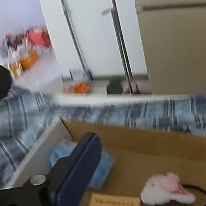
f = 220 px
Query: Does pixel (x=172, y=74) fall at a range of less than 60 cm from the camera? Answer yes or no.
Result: No
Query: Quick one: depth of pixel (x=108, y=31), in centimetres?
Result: That's 156.3 cm.
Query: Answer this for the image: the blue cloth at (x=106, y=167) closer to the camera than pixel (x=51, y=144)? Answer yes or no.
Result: Yes
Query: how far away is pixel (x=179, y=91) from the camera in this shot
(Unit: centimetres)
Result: 107.1 cm.
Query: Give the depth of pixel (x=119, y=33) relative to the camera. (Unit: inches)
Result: About 46.7 in from the camera.
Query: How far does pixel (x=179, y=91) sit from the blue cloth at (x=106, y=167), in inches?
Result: Roughly 36.4 in in a straight line.
